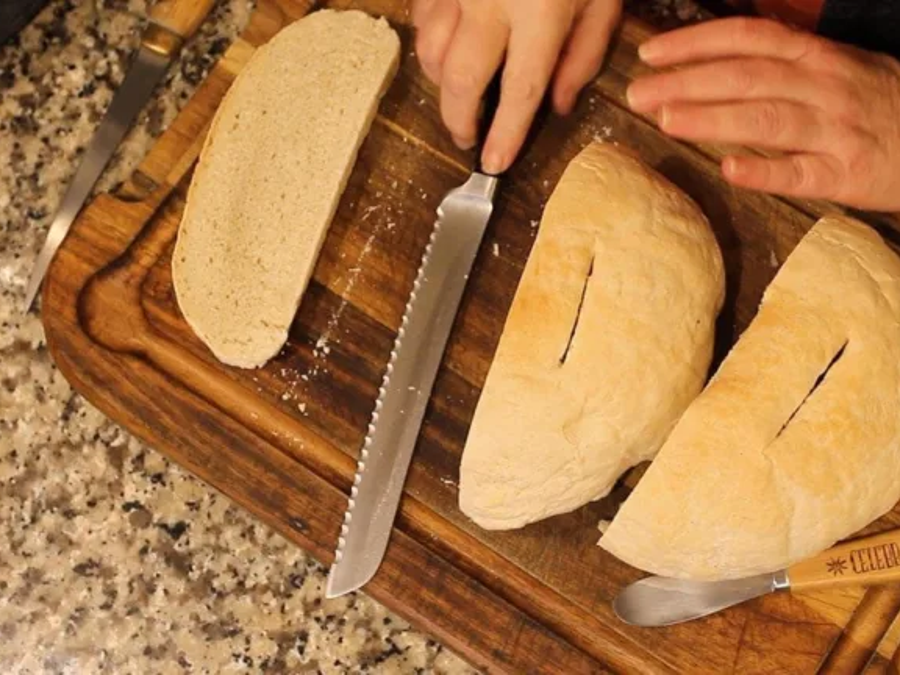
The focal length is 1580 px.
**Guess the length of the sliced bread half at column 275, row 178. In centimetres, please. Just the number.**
17.9

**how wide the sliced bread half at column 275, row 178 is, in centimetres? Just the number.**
7.2

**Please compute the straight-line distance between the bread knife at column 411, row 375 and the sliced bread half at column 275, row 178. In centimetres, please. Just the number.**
12.2

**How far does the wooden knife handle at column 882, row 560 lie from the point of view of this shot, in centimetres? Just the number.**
74.3

